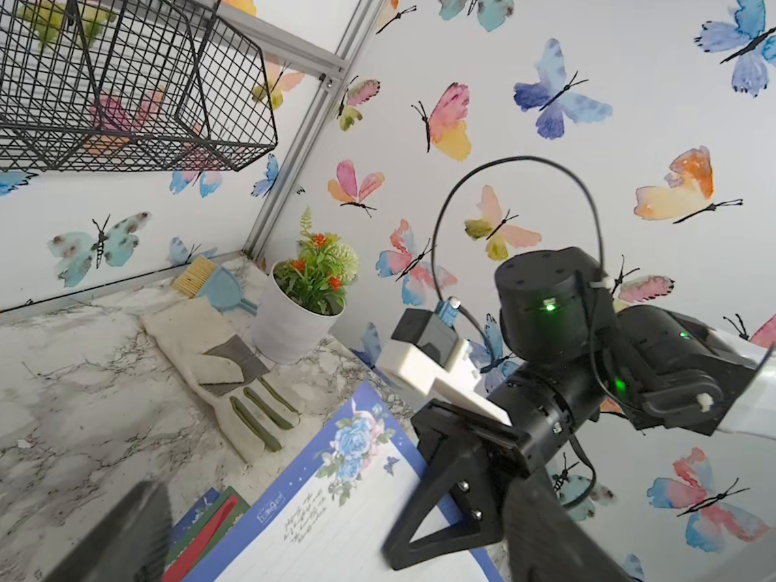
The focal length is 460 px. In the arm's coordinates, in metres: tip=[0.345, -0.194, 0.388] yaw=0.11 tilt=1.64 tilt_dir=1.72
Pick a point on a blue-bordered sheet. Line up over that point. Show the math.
Blue-bordered sheet: pixel (332, 573)
Spot straight below the gripper: below the picture
Error right in the picture: about 0.077 m
Error up in the picture: about 0.100 m
Picture right, in the arm's axes = (cos(yaw), sin(yaw)) = (cos(0.11), sin(0.11)) = (0.994, 0.110)
Picture up, in the arm's axes = (-sin(yaw), cos(yaw)) = (-0.110, 0.994)
Move = error right * picture right + error up * picture up = 0.077 * (0.994, 0.110) + 0.100 * (-0.110, 0.994) = (0.066, 0.108) m
New position = tip + move = (0.345, -0.194) + (0.066, 0.108) = (0.411, -0.086) m
Distance to move = sqrt(0.066^2 + 0.108^2) = 0.127 m
Already lined up (within 0.02 m)? 0.127 >= 0.02, so no
